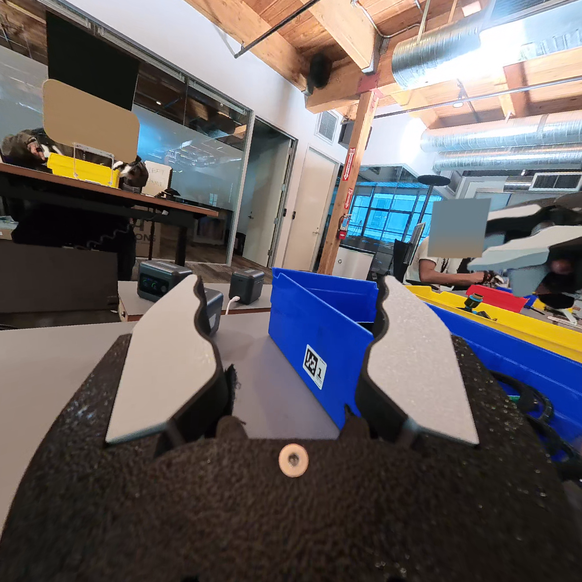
What's the distance between the surface at (365, 84) and the grey desk at (56, 371)? Measure in m.
=> 4.48 m.
What's the distance between the surface at (566, 408) and the surface at (202, 268)? Measure in m.
=> 3.85 m.
What's the distance between the surface at (265, 185) and the surface at (556, 523)? Measure in m.
=> 5.42 m.
What's the distance between the surface at (11, 434) and the surface at (220, 197)? Measure in m.
=> 4.16 m.
Tell me the distance between the camera and the grey desk at (56, 371). Measure in m.
=> 0.21 m.
From where this photo was taken, how far away is the surface at (566, 408)? Measure in m.
=> 0.23 m.
